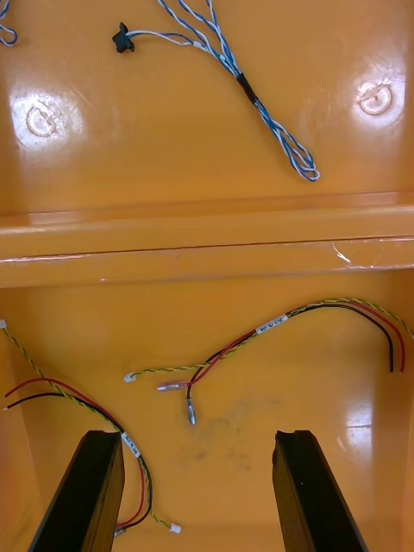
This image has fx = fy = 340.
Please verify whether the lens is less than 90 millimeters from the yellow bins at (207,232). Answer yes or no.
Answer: no
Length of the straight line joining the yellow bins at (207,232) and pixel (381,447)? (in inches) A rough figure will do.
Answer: About 9 inches, straight-line.
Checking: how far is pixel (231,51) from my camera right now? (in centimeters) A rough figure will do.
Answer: Depth: 20 centimeters.
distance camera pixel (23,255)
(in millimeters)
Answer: Estimated at 169 millimeters.
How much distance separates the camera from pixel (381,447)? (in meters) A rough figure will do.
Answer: It's about 0.26 meters away.
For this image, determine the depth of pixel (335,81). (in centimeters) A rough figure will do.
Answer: The camera is 20 centimeters from pixel (335,81).
